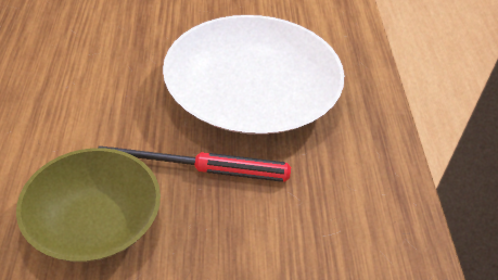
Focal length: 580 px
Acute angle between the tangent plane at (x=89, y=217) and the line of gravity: 90°
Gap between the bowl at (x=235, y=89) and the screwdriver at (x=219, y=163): 1.9 cm
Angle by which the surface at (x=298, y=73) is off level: 22°
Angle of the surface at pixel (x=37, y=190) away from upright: 31°
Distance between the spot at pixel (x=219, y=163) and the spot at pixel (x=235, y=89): 9.8 cm
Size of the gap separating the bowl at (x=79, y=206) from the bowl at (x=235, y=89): 5.9 cm
